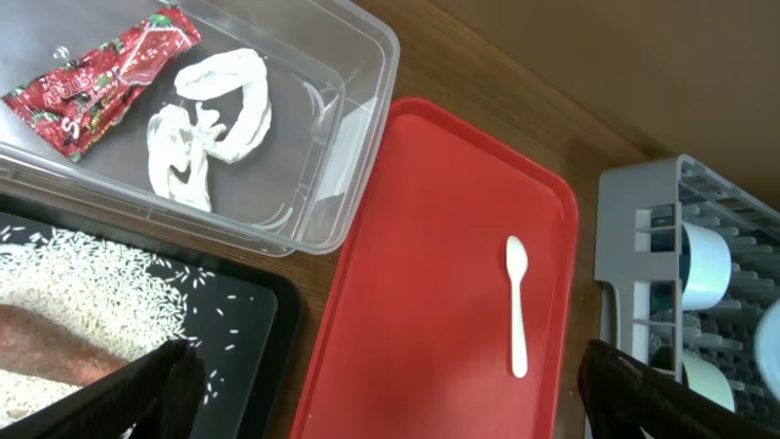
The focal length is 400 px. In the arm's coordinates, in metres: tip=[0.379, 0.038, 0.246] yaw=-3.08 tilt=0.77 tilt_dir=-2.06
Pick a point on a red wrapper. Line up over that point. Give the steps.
Red wrapper: pixel (77, 99)
Going straight down, the gripper lands at: (244, 311)
Error right in the picture ≈ -0.125 m
Error up in the picture ≈ 0.147 m
Picture right, in the arm's axes = (cos(yaw), sin(yaw)) = (cos(-3.08), sin(-3.08)) = (-0.998, -0.062)
Picture up, in the arm's axes = (-sin(yaw), cos(yaw)) = (0.062, -0.998)
Move = error right · picture right + error up · picture up = -0.125 · (-0.998, -0.062) + 0.147 · (0.062, -0.998) = (0.134, -0.139) m
Target = tip + move = (0.379, 0.038) + (0.134, -0.139) = (0.513, -0.101) m
Length of the move = √(0.134² + (-0.139)²) = 0.193 m
Already lined up (within 0.02 m)? 0.193 ≥ 0.02, so no
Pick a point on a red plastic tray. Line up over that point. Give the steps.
Red plastic tray: pixel (410, 378)
Going straight down, the gripper lands at: (244, 311)
Error right in the picture ≈ 0.157 m
Error up in the picture ≈ -0.065 m
Picture right, in the arm's axes = (cos(yaw), sin(yaw)) = (cos(-3.08), sin(-3.08)) = (-0.998, -0.062)
Picture up, in the arm's axes = (-sin(yaw), cos(yaw)) = (0.062, -0.998)
Move = error right · picture right + error up · picture up = 0.157 · (-0.998, -0.062) + (-0.065) · (0.062, -0.998) = (-0.161, 0.055) m
Target = tip + move = (0.379, 0.038) + (-0.161, 0.055) = (0.218, 0.093) m
Length of the move = √((-0.161)² + 0.055²) = 0.170 m
Already lined up (within 0.02 m)? 0.170 ≥ 0.02, so no
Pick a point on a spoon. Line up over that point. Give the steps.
Spoon: pixel (516, 249)
Going straight down, the gripper lands at: (244, 311)
Error right in the picture ≈ 0.295 m
Error up in the picture ≈ 0.068 m
Picture right, in the arm's axes = (cos(yaw), sin(yaw)) = (cos(-3.08), sin(-3.08)) = (-0.998, -0.062)
Picture up, in the arm's axes = (-sin(yaw), cos(yaw)) = (0.062, -0.998)
Move = error right · picture right + error up · picture up = 0.295 · (-0.998, -0.062) + 0.068 · (0.062, -0.998) = (-0.290, -0.086) m
Target = tip + move = (0.379, 0.038) + (-0.290, -0.086) = (0.089, -0.048) m
Length of the move = √((-0.290)² + (-0.086)²) = 0.302 m
Already lined up (within 0.02 m)? 0.302 ≥ 0.02, so no
